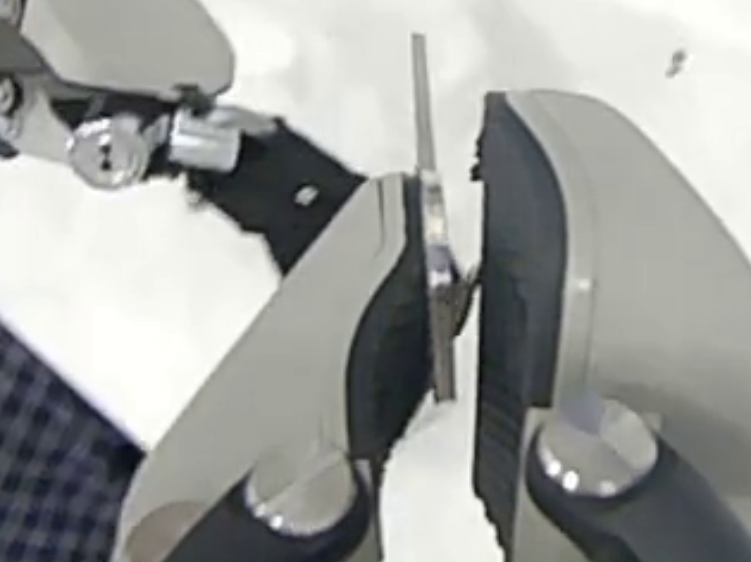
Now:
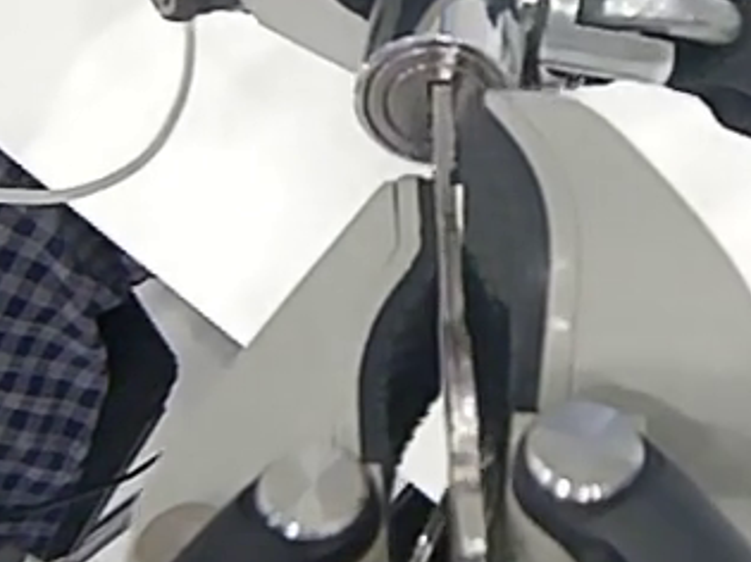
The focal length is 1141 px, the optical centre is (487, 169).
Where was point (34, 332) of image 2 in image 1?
[49, 472]
